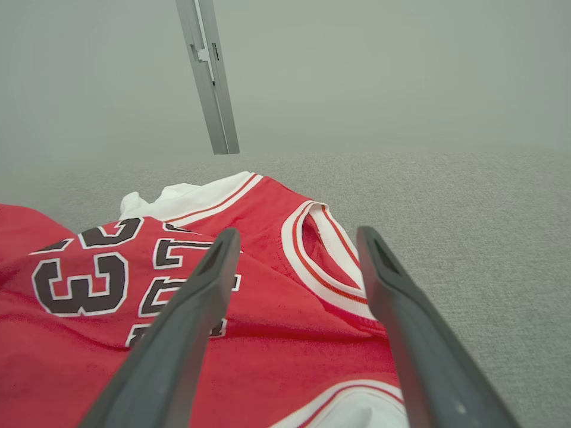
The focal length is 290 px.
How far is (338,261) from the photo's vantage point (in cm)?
22.7

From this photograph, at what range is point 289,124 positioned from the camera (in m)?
0.74

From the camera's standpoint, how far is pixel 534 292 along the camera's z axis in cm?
20.7

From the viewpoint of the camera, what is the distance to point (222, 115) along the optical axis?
738 millimetres

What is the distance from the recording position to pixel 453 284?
21.8cm

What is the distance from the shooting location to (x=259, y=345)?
183 mm

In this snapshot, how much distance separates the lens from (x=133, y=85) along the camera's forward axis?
71.2 centimetres

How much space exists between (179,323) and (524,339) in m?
0.22

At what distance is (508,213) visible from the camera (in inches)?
11.07

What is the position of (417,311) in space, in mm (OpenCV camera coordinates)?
(32, 24, 71)

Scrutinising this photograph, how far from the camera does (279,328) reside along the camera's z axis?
0.597ft

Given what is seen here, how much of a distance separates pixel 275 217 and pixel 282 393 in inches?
5.98

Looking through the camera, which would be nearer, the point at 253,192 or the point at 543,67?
the point at 253,192

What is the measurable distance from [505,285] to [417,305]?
0.637ft

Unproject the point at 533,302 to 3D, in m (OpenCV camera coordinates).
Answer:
(0.174, 0.062, 0.201)

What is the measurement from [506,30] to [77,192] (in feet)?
2.74

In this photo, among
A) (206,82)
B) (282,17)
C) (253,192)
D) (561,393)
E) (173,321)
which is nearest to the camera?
(173,321)

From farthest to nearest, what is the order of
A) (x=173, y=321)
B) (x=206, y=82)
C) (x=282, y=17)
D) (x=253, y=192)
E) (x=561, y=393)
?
(x=206, y=82), (x=282, y=17), (x=253, y=192), (x=561, y=393), (x=173, y=321)

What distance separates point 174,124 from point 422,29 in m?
0.61

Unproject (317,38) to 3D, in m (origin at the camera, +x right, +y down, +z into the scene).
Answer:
(0.069, -0.377, 0.623)

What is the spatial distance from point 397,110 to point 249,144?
0.38 m

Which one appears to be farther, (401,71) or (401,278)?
(401,71)

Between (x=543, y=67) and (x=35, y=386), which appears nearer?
(x=35, y=386)
